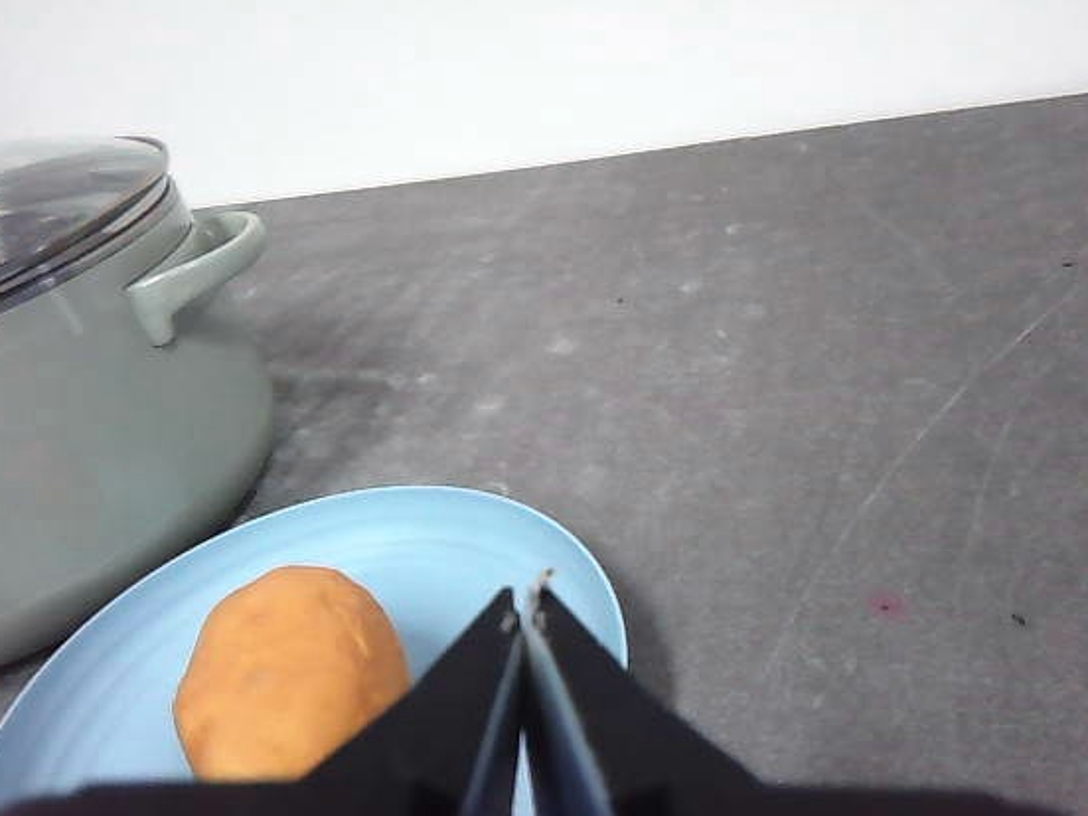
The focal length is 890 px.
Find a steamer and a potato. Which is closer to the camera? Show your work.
Steamer: pixel (34, 404), depth ≈ 30.0 cm
Potato: pixel (291, 672), depth ≈ 22.9 cm
Depths: 22.9 < 30.0
Closer to the camera: potato
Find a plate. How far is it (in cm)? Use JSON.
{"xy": [431, 540], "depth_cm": 34.4}
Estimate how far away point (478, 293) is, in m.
0.56
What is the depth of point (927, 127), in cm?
63.6
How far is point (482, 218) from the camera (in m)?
0.69
